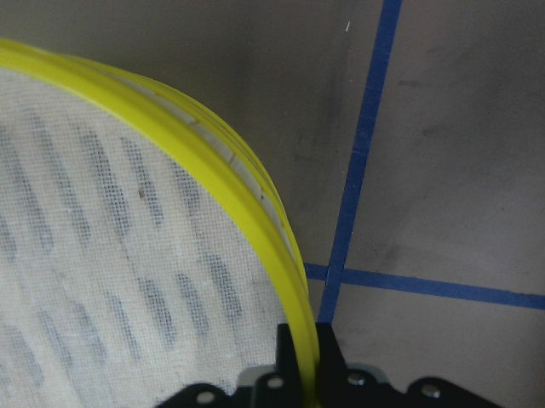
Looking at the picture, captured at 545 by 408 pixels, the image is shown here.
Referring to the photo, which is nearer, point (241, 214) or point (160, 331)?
point (241, 214)

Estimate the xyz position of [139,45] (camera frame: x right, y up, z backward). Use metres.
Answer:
(-0.075, 0.085, -0.213)

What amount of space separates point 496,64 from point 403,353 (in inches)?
7.45

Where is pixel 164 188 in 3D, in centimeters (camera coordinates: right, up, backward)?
(-4.1, 0.5, -14.3)

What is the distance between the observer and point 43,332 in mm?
160

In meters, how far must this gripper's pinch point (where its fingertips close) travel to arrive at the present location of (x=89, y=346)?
0.089

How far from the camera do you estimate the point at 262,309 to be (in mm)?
154

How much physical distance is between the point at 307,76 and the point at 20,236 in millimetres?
159

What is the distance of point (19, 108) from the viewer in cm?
13.1

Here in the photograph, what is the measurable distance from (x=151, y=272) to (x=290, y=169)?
0.107 meters

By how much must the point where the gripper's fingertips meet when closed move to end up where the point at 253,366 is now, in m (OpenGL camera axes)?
(-0.021, -0.009, -0.004)

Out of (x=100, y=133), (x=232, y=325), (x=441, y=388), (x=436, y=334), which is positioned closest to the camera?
(x=441, y=388)

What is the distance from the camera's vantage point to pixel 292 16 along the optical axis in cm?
21.3

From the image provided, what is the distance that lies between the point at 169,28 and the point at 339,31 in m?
0.092

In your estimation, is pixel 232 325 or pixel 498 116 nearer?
pixel 232 325

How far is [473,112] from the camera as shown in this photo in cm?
22.9

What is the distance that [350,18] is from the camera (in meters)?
0.214

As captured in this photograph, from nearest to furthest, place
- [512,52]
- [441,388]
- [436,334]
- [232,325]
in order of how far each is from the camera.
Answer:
[441,388], [232,325], [512,52], [436,334]

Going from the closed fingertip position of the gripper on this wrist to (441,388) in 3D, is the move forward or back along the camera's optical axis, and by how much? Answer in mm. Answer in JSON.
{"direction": "back", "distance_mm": 55}

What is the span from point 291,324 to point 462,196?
6.51 inches

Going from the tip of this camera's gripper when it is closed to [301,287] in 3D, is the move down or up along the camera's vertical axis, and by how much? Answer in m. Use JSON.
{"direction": "up", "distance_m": 0.033}

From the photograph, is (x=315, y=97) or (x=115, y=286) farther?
(x=315, y=97)

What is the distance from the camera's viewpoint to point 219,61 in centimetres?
21.7

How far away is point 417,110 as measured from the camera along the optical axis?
0.745ft

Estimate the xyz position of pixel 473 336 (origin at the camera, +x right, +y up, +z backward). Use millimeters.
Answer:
(131, -91, -263)

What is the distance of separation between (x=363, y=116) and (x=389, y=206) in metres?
0.056

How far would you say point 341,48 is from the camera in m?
0.218
